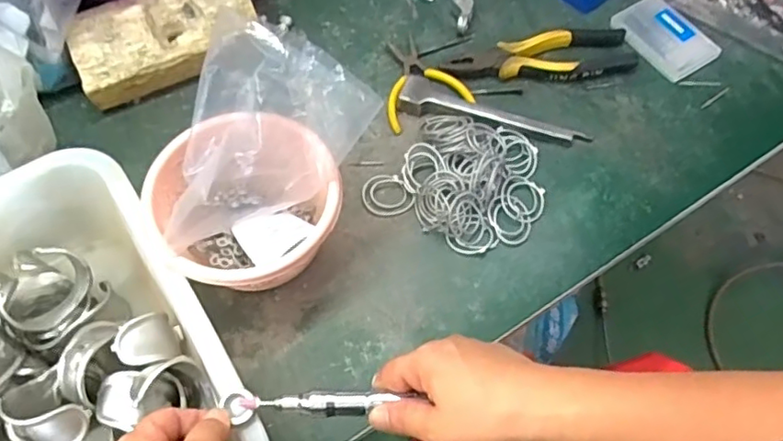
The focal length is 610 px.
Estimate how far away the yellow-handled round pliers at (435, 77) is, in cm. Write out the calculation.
Edges: (389, 125), (472, 91)
Real size parallel to the image plane ≈ 9.2 cm
Apparent size = √((472 − 389)² + (125 − 91)²) = 90 px
Distance = focal length × real size / apparent size = 610 × 9.2 / 90 = 62.4 cm
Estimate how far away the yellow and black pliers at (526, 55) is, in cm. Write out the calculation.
Edges: (439, 65), (636, 65)
Real size parallel to the image plane ≈ 20.2 cm
Apparent size = 636 − 439 = 197 px
Distance = focal length × real size / apparent size = 610 × 20.2 / 197 = 62.5 cm
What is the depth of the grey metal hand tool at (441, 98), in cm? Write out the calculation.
Edges: (398, 102), (592, 138)
Real size parallel to the image plane ≈ 19.2 cm
Apparent size = √((592 − 398)² + (138 − 102)²) = 197 px
Distance = focal length × real size / apparent size = 610 × 19.2 / 197 = 59.5 cm
